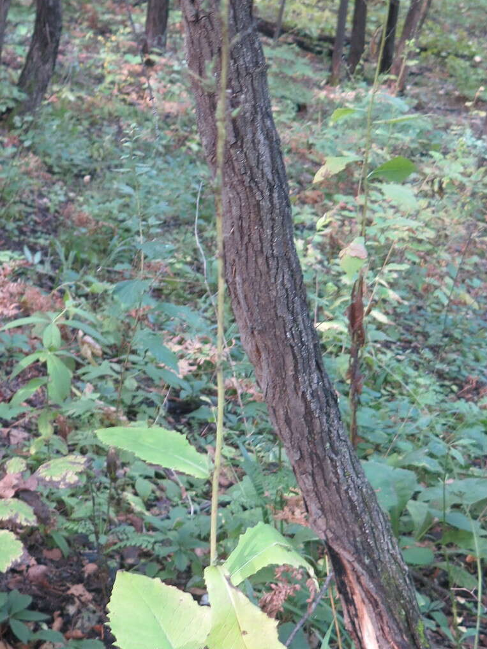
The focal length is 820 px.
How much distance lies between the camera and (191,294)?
5.07 metres

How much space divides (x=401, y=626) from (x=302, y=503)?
23.1 inches

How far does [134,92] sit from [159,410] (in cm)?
600

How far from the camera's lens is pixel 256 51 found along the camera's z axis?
207 cm

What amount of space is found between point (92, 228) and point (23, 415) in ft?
7.60

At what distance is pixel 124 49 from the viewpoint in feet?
35.0

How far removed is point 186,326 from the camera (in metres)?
4.06

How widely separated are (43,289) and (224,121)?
14.0ft

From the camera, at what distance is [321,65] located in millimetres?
14987

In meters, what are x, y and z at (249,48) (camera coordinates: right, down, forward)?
(0.01, -0.68, 2.03)

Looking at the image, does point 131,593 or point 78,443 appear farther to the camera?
point 78,443

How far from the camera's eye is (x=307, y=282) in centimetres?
498

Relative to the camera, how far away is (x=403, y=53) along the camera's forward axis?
536 centimetres

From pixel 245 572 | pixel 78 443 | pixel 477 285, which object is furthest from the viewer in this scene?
pixel 477 285

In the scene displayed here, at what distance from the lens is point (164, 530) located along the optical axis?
319 cm

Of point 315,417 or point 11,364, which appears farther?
point 11,364

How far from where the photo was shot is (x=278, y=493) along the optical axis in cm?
299

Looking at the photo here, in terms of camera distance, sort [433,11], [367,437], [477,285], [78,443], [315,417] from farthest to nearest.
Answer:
[433,11]
[477,285]
[367,437]
[78,443]
[315,417]

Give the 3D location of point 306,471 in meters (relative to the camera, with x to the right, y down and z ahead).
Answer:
(0.17, 0.41, 2.27)

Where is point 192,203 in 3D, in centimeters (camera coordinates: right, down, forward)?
(-35, -81, 548)

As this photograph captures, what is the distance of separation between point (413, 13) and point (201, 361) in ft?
30.2

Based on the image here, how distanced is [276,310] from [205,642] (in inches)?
40.6

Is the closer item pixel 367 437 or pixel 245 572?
pixel 245 572
